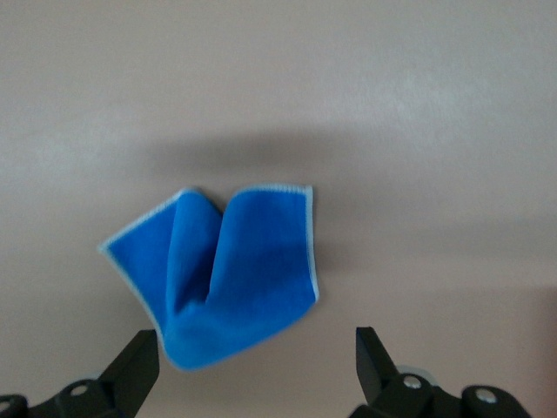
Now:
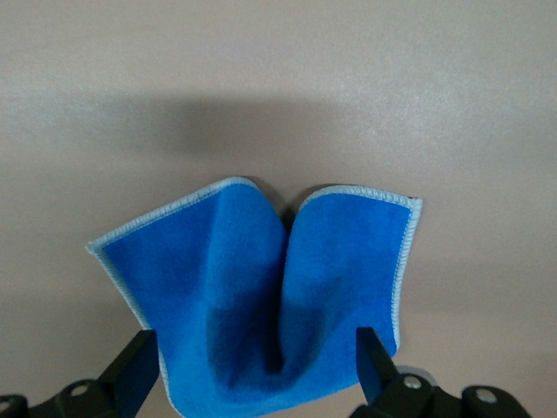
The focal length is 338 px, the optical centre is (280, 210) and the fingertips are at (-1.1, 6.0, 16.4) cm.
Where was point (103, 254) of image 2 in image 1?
[108, 252]
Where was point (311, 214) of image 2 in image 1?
[233, 206]
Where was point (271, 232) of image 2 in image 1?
[209, 222]
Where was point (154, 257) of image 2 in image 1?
[142, 249]
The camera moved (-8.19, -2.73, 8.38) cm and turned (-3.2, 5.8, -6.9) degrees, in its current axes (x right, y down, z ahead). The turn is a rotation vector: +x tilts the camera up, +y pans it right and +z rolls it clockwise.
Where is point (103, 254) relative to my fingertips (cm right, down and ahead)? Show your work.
Same point in image 1: (108, 252)
Lens distortion: small
With the camera's turn undone = (108, 252) rotated by (3.2, -5.8, 6.9) degrees = (60, 211)
Shift in x = 60 - 103 = -43 px
Pixels from centre = 60 - 280 = -220 px
Depth = (focal length · move right - pixels from centre · move ahead) / shift = (338 · (-8.19) - (-220) · 8.38) / (-43) = (-2768.22 - (-1843.6)) / (-43) = -924.62 / (-43) = 21.5 cm
Right of the camera = (x - centre x) · depth / focal length = (103 - 280) · 21.5 / 338 = -11.3 cm
Down from the camera = (y - centre y) · depth / focal length = (254 - 210) · 21.5 / 338 = 2.8 cm
From the fingertips = (right, down, depth) - fingertips = (-11.3, 2.8, 21.5) - (-1.1, 6.0, 16.4) = (-10.2, -3.2, 5.1) cm
Between the fingers? no
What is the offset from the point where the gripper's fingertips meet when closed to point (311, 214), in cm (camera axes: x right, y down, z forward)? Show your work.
Same point in image 1: (233, 206)
Lens distortion: small
With the camera's turn undone = (233, 206) rotated by (3.2, -5.8, 6.9) degrees = (199, 179)
Shift in x = 199 - 311 = -112 px
Pixels from centre = 199 - 280 = -81 px
Depth = (focal length · move right - pixels from centre · move ahead) / shift = (338 · (-8.19) - (-81) · 8.38) / (-112) = (-2768.22 - (-678.78)) / (-112) = -2089.44 / (-112) = 18.7 cm
Right of the camera = (x - centre x) · depth / focal length = (311 - 280) · 18.7 / 338 = 1.7 cm
Down from the camera = (y - centre y) · depth / focal length = (214 - 210) · 18.7 / 338 = 0.2 cm
From the fingertips = (right, down, depth) - fingertips = (1.7, 0.2, 18.7) - (-1.1, 6.0, 16.4) = (2.8, -5.8, 2.3) cm
Between the fingers? no
